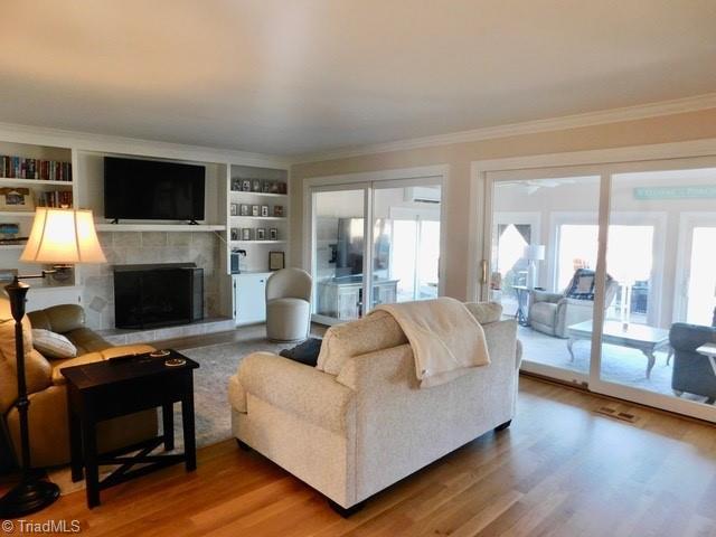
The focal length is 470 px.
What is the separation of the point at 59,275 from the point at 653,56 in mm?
5989

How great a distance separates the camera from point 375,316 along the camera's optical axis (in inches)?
102

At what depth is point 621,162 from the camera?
3.93 m

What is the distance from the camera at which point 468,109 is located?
154 inches

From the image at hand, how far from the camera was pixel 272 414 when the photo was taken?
8.86 feet

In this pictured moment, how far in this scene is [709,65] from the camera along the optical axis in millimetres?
2799

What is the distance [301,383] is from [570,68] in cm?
247

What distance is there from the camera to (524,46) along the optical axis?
8.39 feet

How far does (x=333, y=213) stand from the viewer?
264 inches

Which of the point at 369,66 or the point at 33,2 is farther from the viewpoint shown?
the point at 369,66

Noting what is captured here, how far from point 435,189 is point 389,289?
4.88 ft

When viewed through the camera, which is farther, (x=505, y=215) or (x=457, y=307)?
(x=505, y=215)

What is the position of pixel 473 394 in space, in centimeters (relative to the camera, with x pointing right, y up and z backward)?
(73, -79, -298)

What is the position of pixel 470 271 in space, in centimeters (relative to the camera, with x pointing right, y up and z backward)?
(119, -3, -498)

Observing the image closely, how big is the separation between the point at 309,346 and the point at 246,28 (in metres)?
1.77

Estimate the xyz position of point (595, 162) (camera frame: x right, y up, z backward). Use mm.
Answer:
(2034, 904, -4039)

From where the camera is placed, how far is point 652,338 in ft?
13.0

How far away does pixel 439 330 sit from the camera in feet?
8.75

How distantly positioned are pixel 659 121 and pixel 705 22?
5.34ft

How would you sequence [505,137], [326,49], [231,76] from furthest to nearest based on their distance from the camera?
[505,137] > [231,76] > [326,49]

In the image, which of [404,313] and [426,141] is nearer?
[404,313]

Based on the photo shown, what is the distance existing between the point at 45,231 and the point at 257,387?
1381mm

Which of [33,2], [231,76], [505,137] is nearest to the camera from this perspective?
[33,2]
